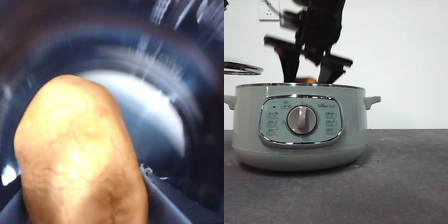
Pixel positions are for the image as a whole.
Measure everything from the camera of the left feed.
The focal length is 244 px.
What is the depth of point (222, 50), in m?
0.20
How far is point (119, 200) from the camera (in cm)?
8.9
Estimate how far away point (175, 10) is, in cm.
19.6
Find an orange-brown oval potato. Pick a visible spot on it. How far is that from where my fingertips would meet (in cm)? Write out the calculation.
Where the fingertips would meet: at (91, 173), depth ≈ 13.4 cm
Orange-brown oval potato: at (79, 170), depth ≈ 8.6 cm
Forward = object depth - fingertip depth = 8.6 - 13.4 = -4.8 cm
Right of the fingertips ≈ -0.4 cm
Down from the fingertips ≈ -1.0 cm
Total distance = √(forward² + right² + down²) = √((-4.8)² + (-0.4)² + (-1.0)²) = 4.9 cm
